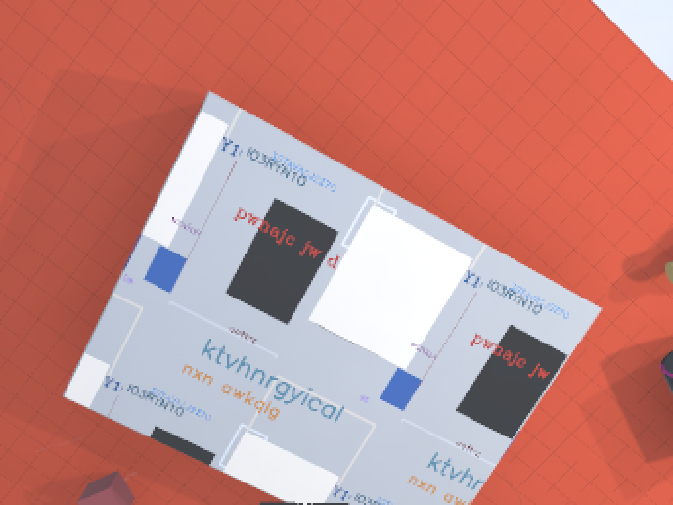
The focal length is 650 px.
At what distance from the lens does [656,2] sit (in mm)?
934

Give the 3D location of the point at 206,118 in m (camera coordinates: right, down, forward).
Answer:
(-0.055, -0.056, 0.273)

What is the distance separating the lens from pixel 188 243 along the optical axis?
0.925ft

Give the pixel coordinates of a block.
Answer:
[106, 500]

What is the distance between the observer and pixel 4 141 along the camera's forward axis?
0.309m

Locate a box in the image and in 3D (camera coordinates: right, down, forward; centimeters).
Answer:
[323, 335], at (-0.6, 3.8, 29.3)

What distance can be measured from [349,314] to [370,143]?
8.6cm

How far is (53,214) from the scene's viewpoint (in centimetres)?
31.6

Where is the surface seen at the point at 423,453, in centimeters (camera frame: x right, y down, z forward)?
(4.1, 9.7, 30.7)

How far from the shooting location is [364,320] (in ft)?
0.962

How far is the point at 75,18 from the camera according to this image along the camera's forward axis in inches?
11.88

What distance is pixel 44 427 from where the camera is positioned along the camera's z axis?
335 mm

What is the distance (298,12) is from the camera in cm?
30.8
